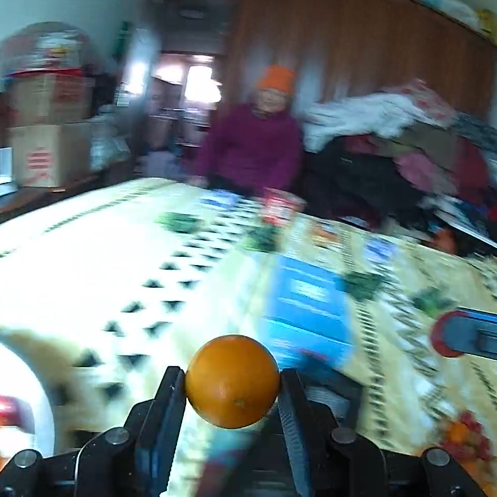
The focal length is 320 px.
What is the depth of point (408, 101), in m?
1.248
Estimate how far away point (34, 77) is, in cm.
103.1
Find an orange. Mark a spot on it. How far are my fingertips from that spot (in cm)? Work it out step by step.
Where the fingertips would meet: pixel (235, 378), depth ≈ 13.1 cm
Orange: pixel (231, 381), depth ≈ 10.4 cm
Ahead = object depth - fingertip depth = 10.4 - 13.1 = -2.7 cm
Right of the fingertips ≈ -0.1 cm
Down from the fingertips ≈ -0.6 cm
Total distance = √(ahead² + right² + down²) = √((-2.7)² + (-0.1)² + (-0.6)²) = 2.8 cm
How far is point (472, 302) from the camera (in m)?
0.868
